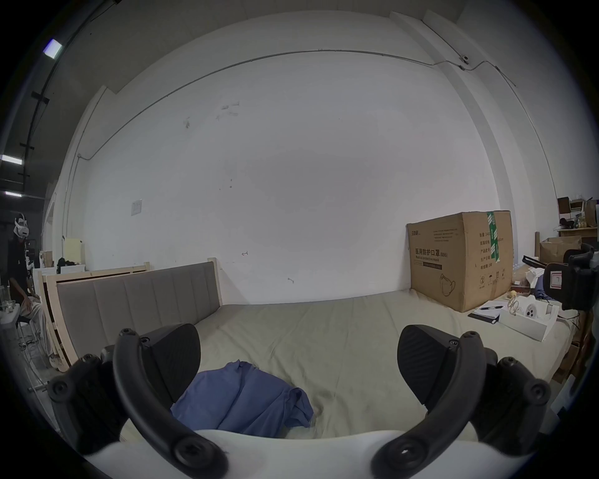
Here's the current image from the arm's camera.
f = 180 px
The spot at pixel (229,198) appears at a camera distance of 1.32 m.
In camera coordinates, the spot at pixel (356,162) has a depth of 1.24 m.
Along the camera's viewing axis, the spot at pixel (297,276) is 1.26 m out.
The camera sees the spot at pixel (147,217) at a depth of 1.40 m.
As the crow flies, the spot at pixel (430,155) to the spot at pixel (345,101) is 0.91 m.
The spot at pixel (345,101) appears at a camera distance of 1.26 m.
